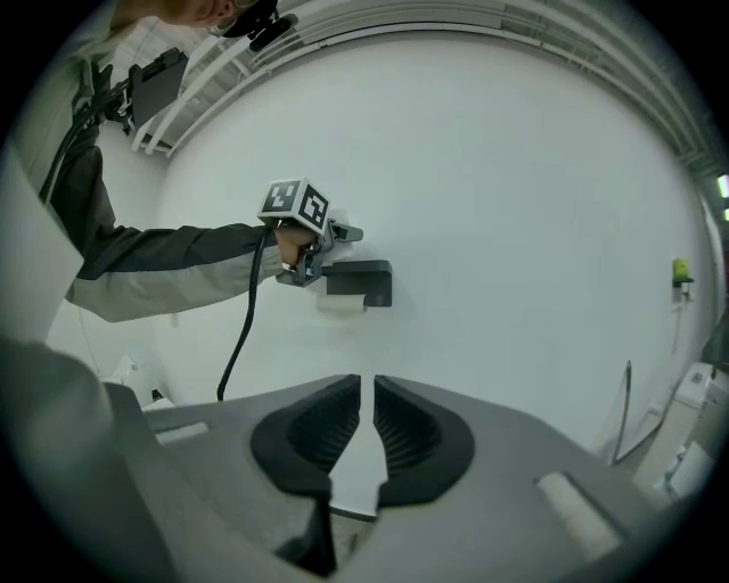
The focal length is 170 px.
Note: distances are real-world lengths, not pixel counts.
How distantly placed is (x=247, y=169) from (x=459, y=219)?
33.38 inches

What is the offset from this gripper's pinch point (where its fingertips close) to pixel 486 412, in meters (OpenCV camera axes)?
(0.058, -0.001, -0.053)

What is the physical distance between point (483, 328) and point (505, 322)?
0.196ft

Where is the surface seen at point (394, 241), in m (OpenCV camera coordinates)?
(0.073, -0.119, 0.423)

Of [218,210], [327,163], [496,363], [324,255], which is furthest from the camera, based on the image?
[218,210]

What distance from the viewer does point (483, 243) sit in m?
0.367

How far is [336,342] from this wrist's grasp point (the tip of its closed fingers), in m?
0.372

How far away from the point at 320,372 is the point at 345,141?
734mm

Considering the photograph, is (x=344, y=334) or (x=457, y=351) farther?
(x=344, y=334)

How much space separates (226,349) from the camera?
0.589 m

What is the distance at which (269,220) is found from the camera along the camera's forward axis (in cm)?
22.7

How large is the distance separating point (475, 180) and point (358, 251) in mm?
373

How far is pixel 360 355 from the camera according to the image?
44.2 centimetres

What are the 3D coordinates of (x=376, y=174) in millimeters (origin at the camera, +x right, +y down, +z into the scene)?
(30, -324, 435)

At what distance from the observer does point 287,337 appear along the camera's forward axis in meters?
0.501

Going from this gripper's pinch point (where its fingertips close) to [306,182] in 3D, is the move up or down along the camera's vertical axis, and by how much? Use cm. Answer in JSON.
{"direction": "up", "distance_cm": 20.8}

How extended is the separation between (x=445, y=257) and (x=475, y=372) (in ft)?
0.992

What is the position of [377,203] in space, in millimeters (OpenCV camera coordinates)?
(32, -231, 434)

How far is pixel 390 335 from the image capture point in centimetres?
42.5

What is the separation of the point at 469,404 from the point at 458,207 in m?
0.452

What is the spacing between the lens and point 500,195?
35.0 centimetres

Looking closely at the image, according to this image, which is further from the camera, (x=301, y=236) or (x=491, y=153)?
(x=491, y=153)

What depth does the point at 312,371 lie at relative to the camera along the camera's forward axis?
0.477 m

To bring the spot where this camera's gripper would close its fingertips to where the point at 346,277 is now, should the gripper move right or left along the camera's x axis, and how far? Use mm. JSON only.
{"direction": "left", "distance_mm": 43}

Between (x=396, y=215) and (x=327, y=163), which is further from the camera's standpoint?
(x=327, y=163)

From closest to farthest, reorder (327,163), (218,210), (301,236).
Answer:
(301,236) < (327,163) < (218,210)

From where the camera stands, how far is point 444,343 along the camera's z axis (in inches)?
15.43
